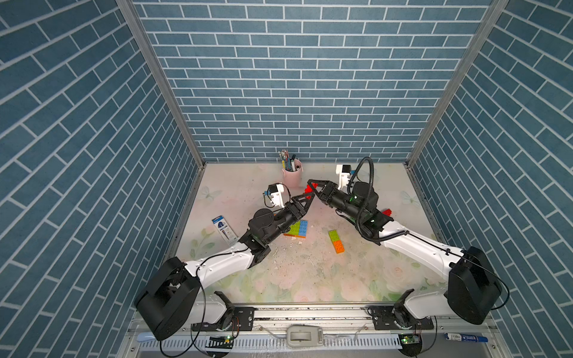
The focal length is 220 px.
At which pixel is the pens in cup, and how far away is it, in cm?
(287, 163), 103.6 cm
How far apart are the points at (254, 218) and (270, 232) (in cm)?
6.1
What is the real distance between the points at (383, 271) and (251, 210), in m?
0.624
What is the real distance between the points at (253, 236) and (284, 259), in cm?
28.4
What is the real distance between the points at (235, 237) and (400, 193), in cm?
82.1
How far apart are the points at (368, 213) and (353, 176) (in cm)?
14.7
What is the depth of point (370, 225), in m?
0.605
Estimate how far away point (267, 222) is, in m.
0.587
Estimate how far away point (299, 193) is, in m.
1.106
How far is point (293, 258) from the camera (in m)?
0.896
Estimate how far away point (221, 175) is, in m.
1.176
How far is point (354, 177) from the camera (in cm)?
70.3
